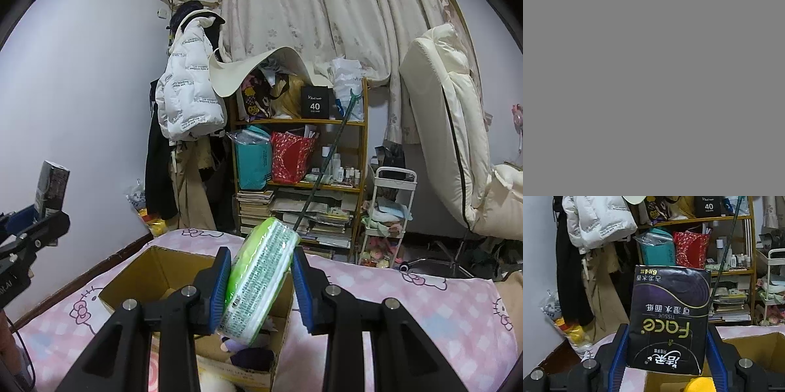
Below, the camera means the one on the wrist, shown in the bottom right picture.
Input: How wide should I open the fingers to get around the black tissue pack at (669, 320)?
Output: 4.5 cm
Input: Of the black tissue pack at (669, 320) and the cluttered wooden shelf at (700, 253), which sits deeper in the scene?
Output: the cluttered wooden shelf
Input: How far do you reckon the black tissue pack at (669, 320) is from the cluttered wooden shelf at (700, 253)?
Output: 98.2 cm
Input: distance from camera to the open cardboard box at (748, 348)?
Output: 30.5 cm
